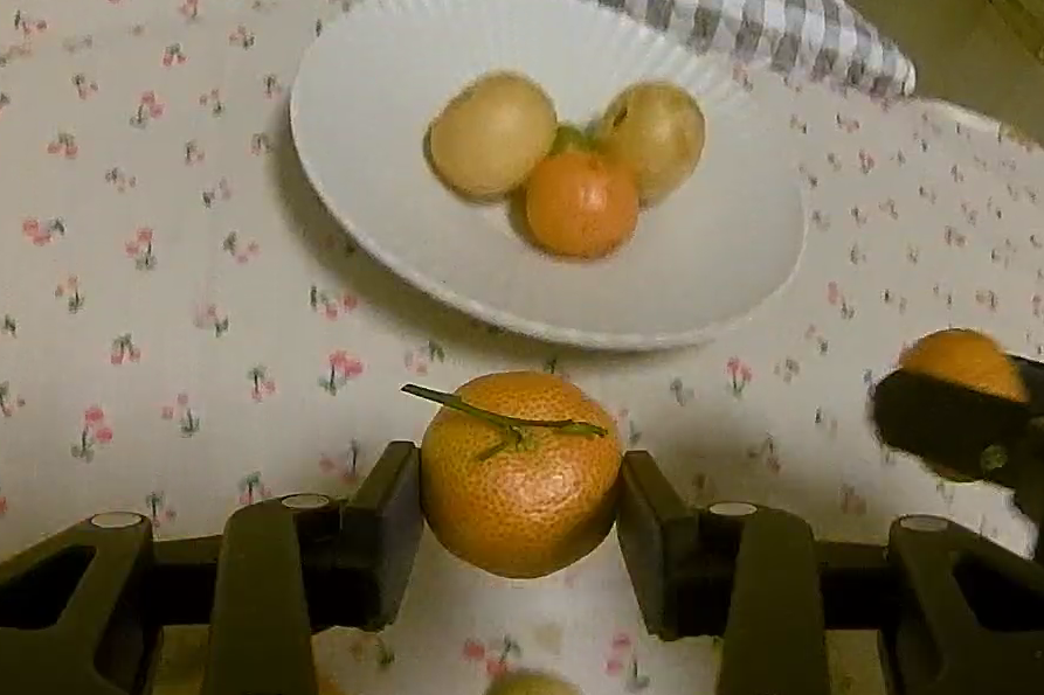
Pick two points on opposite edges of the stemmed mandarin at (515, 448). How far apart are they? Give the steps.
Physical size ≈ 3.6 cm
Opposite edges: (507, 373), (531, 579)
Size in pixels = √((531 − 507)² + (579 − 373)²) = 207 px
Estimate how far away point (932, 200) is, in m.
0.477
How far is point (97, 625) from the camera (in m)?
0.069
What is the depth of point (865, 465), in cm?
32.6
